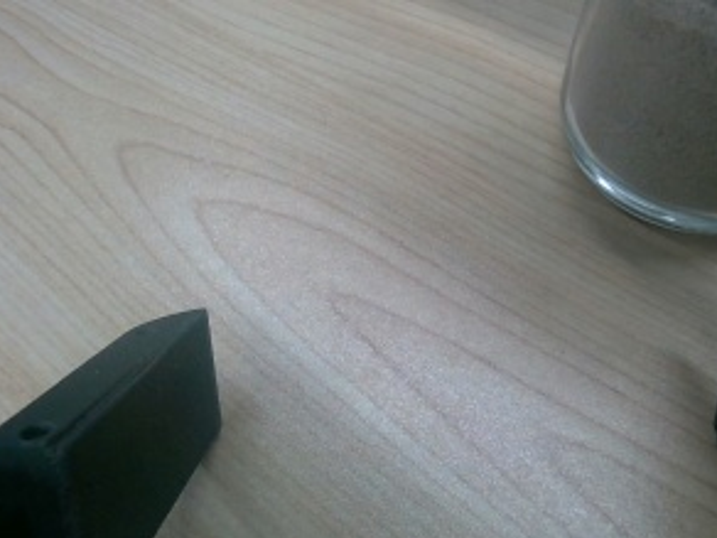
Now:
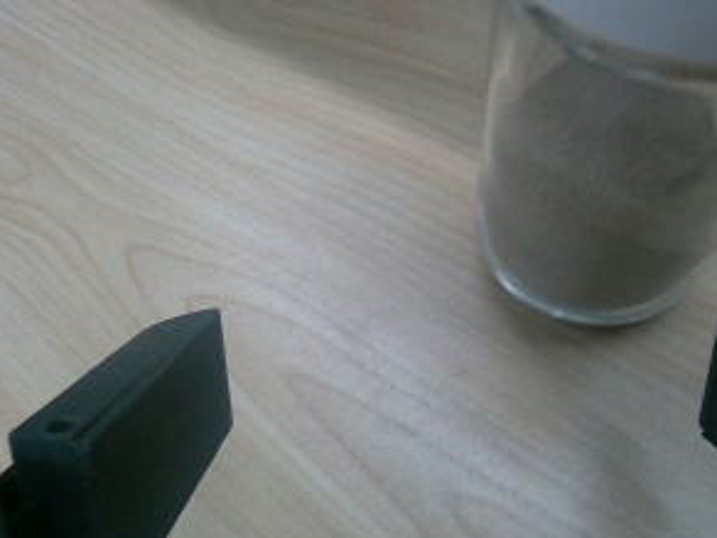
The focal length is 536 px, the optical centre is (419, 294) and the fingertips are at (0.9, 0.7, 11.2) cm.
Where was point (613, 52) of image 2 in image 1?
out of view
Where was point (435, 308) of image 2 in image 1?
[508, 218]
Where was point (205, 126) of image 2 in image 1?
[209, 9]
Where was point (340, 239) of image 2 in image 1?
[384, 138]
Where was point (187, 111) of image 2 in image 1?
out of view
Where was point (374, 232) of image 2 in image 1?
[426, 130]
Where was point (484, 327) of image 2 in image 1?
[569, 241]
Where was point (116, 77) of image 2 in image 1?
out of view
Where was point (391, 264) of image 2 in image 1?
[450, 166]
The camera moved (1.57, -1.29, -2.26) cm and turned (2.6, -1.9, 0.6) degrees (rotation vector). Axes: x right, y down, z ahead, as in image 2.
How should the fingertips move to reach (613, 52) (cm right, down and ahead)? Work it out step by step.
Same point in image 1: out of view, so can't triangulate
Depth: about 7.2 cm
Right of the camera = (x - centre x) * depth / focal length = (613 - 419) * 7.2 / 536 = 2.6 cm
Down from the camera = (y - centre y) * depth / focal length = (52 - 294) * 7.2 / 536 = -3.3 cm
Offset = (right, down, depth) - fingertips = (2.6, -3.3, 7.2) - (0.9, 0.7, 11.2) = (1.7, -4.0, -4.0) cm
Would the fingertips close on that exact spot? no
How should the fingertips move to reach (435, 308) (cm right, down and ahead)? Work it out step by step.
Same point in image 1: (508, 218)
Lens distortion: small
Without the rotation = (508, 218) rotated by (-2.6, 1.9, -0.6) degrees = (525, 241)
Parallax in x = 525 - 435 = 90 px
Pixels from centre = 525 - 419 = 106 px
Depth = (focal length * move right - pixels from centre * move ahead) / parallax = (536 * 1.57 - 106 * (-2.26)) / 90 = (841.52 - (-239.56)) / 90 = 1081.08 / 90 = 12.0 cm
Right of the camera = (x - centre x) * depth / focal length = (435 - 419) * 12.0 / 536 = 0.4 cm
Down from the camera = (y - centre y) * depth / focal length = (308 - 294) * 12.0 / 536 = 0.3 cm
Offset = (right, down, depth) - fingertips = (0.4, 0.3, 12.0) - (0.9, 0.7, 11.2) = (-0.5, -0.4, 0.8) cm
Would the fingertips close on that exact spot? maybe
